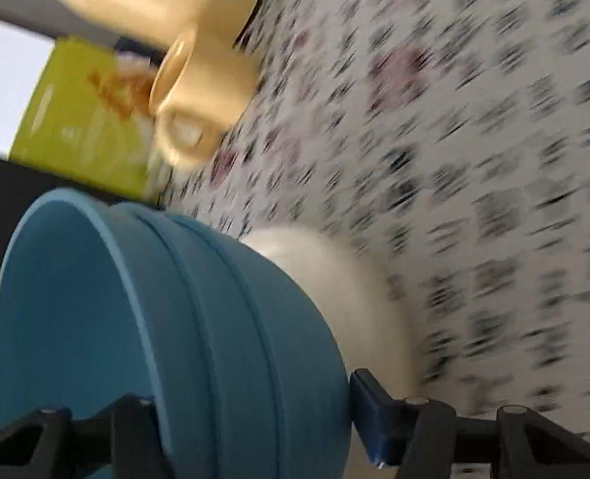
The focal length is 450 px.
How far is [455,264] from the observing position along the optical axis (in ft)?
0.70

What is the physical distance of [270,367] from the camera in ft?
0.35

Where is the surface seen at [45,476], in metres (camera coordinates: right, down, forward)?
(-0.041, 0.039, 0.059)

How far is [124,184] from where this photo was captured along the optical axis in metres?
0.52

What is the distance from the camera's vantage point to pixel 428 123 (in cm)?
25.2

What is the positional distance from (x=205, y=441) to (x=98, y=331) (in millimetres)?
125

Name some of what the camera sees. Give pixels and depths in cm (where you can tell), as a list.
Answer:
- cream plate (342, 286)
- blue bowl (184, 347): 9.4 cm

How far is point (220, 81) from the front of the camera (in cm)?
40.8

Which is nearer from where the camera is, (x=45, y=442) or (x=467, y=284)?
(x=45, y=442)

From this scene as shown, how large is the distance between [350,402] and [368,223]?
158mm

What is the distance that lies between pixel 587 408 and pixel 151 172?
20.04 inches

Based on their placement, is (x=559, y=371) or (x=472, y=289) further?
(x=472, y=289)

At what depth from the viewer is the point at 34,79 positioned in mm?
2271

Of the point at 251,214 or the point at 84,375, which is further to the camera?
the point at 251,214

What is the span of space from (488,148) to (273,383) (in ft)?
0.57

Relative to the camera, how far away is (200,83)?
15.71 inches

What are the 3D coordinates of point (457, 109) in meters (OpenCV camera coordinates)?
(0.091, -0.074, 0.237)

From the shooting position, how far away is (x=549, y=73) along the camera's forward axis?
19.4 centimetres
